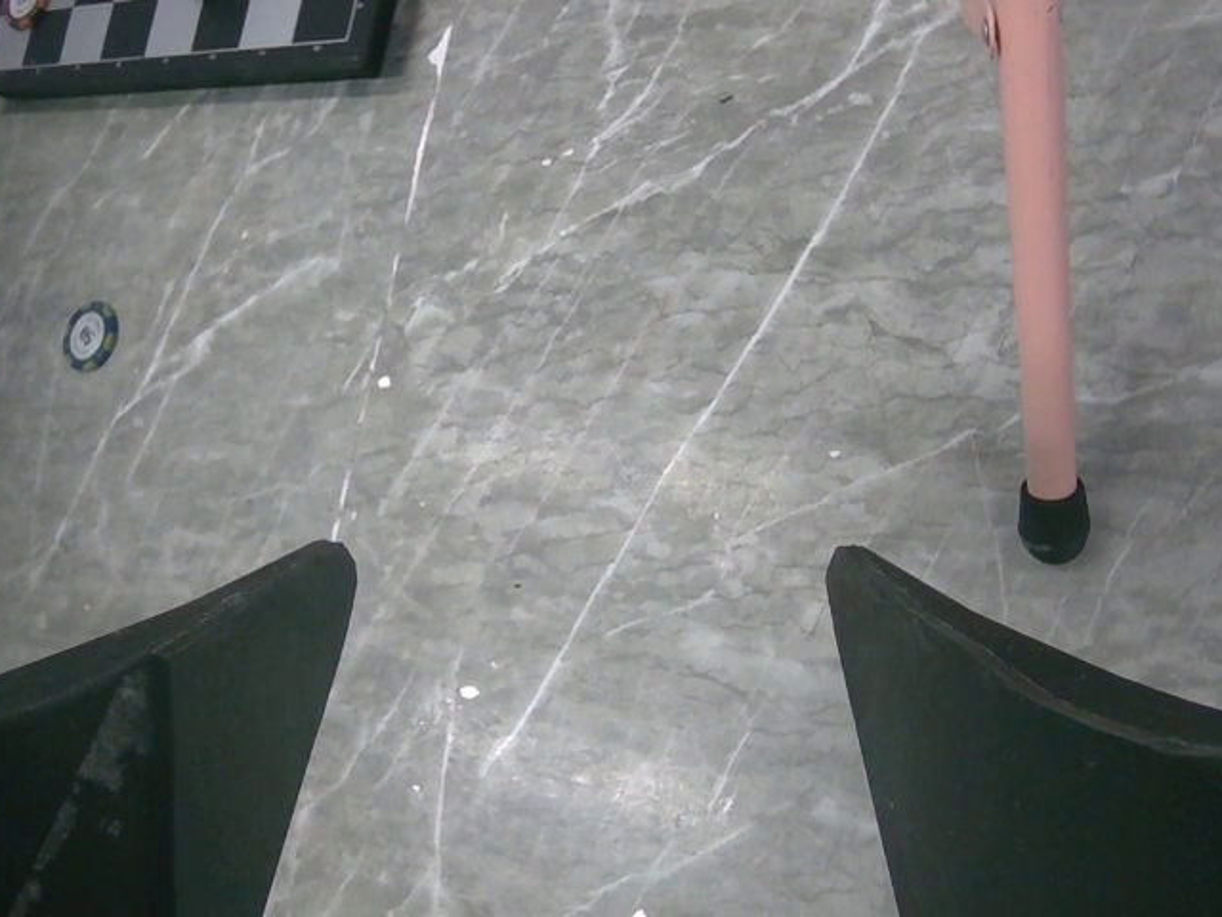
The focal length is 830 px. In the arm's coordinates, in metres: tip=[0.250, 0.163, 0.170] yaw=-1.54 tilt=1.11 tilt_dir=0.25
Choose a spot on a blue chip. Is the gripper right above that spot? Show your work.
Blue chip: at (92, 325)
Spot straight below the gripper: (781, 587)
Gap right in the picture ≈ -0.374 m
Gap up in the picture ≈ 0.147 m
Picture right, in the arm's axes = (cos(yaw), sin(yaw)) = (cos(-1.54), sin(-1.54)) = (0.031, -1.000)
Picture up, in the arm's axes = (-sin(yaw), cos(yaw)) = (1.000, 0.031)
Move = gap right × picture right + gap up × picture up = -0.374 × (0.031, -1.000) + 0.147 × (1.000, 0.031) = (0.135, 0.379) m
Target = tip + move = (0.250, 0.163) + (0.135, 0.379) = (0.385, 0.542) m
Length of the move = √(0.135² + 0.379²) = 0.402 m
Lined up (within 0.02 m)? 0.402 ≥ 0.02, so no
